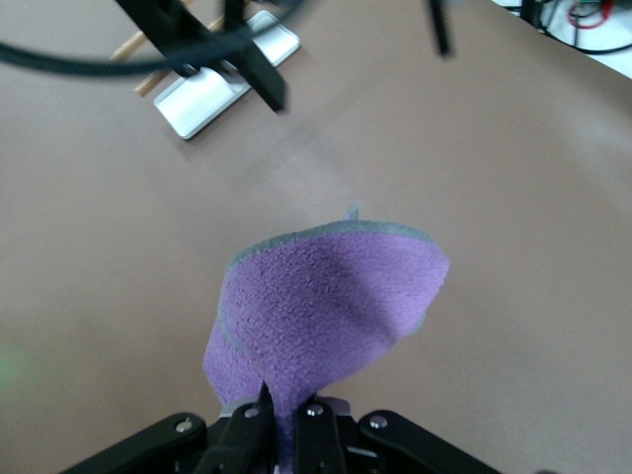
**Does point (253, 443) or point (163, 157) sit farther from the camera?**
point (163, 157)

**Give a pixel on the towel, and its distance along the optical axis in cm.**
(326, 307), 13.1 cm

